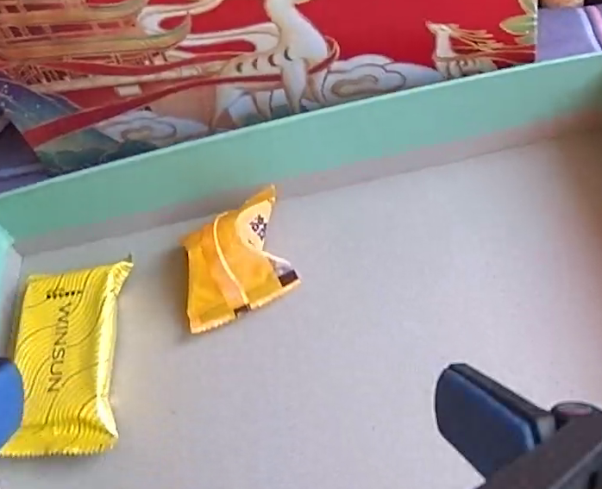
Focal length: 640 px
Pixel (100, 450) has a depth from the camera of 297 mm.
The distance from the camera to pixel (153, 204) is 355 mm.
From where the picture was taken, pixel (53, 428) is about 292 mm away.
